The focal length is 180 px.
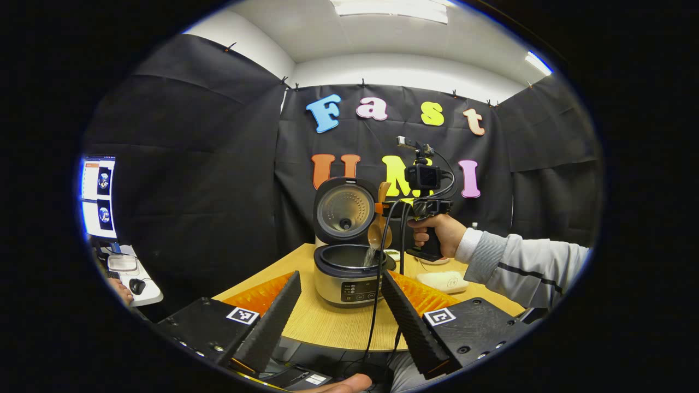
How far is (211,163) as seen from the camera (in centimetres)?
68.4

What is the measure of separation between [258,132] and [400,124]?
3.172 ft

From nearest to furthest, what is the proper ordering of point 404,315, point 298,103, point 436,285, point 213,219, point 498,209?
point 404,315 < point 436,285 < point 213,219 < point 498,209 < point 298,103

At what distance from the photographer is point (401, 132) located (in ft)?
3.596

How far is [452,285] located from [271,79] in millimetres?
1691

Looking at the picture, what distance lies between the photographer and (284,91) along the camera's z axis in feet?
3.564

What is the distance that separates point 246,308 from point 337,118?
4.216ft

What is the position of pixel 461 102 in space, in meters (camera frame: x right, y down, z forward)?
(0.955, -0.924, 1.036)

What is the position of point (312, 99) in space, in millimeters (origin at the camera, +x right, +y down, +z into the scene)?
(-291, -883, 1146)

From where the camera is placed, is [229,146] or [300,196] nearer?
[229,146]

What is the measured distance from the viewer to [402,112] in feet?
3.598

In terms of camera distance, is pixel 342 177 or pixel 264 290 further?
pixel 342 177

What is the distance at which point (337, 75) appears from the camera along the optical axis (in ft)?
3.968

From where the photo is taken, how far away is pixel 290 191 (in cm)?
110.9

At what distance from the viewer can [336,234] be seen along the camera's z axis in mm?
572

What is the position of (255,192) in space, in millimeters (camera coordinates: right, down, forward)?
(-577, -34, 970)

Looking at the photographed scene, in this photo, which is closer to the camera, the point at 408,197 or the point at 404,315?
the point at 404,315

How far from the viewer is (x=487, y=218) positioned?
0.962 m

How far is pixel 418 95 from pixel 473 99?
0.571 m

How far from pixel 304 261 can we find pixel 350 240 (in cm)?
28.8

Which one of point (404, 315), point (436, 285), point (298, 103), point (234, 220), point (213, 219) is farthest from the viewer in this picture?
point (298, 103)

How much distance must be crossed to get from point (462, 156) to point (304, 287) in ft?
4.217

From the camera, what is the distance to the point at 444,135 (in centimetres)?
106.2
